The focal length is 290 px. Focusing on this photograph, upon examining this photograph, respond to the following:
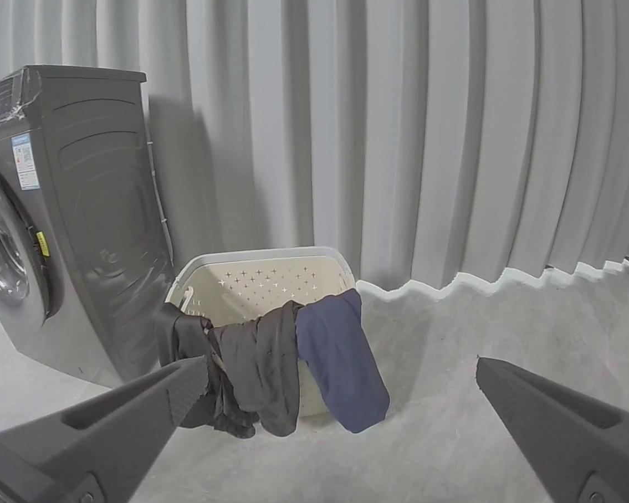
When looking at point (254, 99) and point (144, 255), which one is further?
point (254, 99)

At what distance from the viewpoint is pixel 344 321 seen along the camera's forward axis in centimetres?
50.0

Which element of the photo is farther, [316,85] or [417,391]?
[316,85]

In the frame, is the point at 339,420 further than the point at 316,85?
No

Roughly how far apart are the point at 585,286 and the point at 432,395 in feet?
3.190

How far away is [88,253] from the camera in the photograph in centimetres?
58.1

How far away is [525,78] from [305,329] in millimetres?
1024

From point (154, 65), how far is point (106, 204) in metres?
0.513

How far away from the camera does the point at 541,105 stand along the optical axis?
79.0 cm

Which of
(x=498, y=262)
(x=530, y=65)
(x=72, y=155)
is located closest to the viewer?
(x=72, y=155)

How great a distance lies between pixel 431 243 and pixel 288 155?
0.612 meters

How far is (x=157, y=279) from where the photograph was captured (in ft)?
2.846

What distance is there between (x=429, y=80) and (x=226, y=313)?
96.4cm

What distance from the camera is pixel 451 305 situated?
1.029m

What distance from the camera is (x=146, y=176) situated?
784mm

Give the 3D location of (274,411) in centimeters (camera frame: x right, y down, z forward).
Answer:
(-7.9, 31.2, 53.0)

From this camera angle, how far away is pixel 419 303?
1065 mm

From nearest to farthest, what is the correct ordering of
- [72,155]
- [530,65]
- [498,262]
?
[72,155] → [530,65] → [498,262]

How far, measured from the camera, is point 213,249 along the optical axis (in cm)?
115.3

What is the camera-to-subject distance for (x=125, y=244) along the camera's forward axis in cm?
71.1

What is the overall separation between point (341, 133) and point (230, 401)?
77.4cm

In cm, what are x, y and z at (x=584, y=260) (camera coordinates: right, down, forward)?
(128.3, 8.0, 105.2)

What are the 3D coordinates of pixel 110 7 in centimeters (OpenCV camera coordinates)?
(-74.5, -82.1, 67.1)
